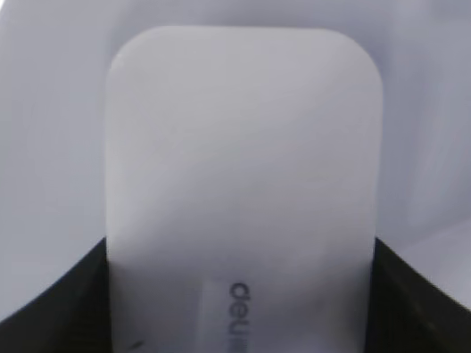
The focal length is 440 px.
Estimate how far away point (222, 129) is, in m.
0.101
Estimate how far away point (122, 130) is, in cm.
10.2
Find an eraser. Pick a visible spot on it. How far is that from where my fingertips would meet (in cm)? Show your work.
Where the fingertips would meet: at (237, 258), depth: about 12.1 cm
Eraser: at (241, 146), depth: about 10.2 cm
Ahead = object depth - fingertip depth = 10.2 - 12.1 = -1.9 cm
Right of the fingertips: about 0.1 cm
Down from the fingertips: about -3.0 cm
Total distance = sqrt(ahead^2 + right^2 + down^2) = sqrt((-1.9)^2 + 0.1^2 + (-3.0)^2) = 3.6 cm
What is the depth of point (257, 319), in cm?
10.9
